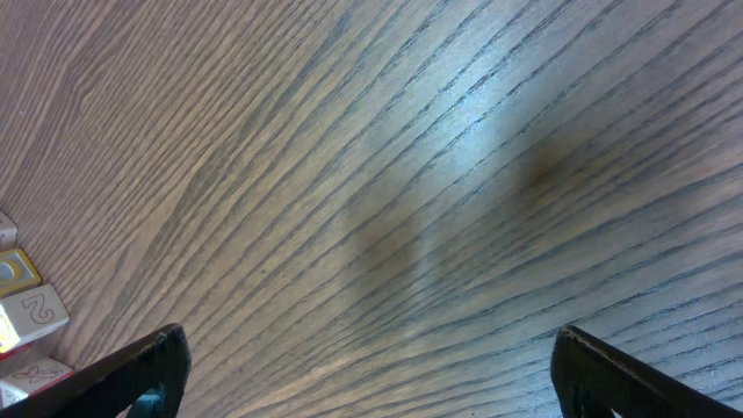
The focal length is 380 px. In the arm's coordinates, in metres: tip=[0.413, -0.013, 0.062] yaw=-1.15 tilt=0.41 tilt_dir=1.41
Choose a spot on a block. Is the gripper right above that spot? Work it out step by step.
Block: at (40, 375)
Where the gripper would land: (425, 259)
Error right in the picture ≈ -0.272 m
Error up in the picture ≈ -0.120 m
Picture right, in the arm's axes = (cos(yaw), sin(yaw)) = (cos(-1.15), sin(-1.15)) = (0.408, -0.913)
Picture up, in the arm's axes = (-sin(yaw), cos(yaw)) = (0.913, 0.408)
Move = error right · picture right + error up · picture up = -0.272 · (0.408, -0.913) + (-0.120) · (0.913, 0.408) = (-0.221, 0.199) m
New position = tip + move = (0.413, -0.013) + (-0.221, 0.199) = (0.192, 0.186) m
Distance to move = √((-0.221)² + 0.199²) = 0.297 m
Lined up (within 0.02 m)? 0.297 ≥ 0.02, so no
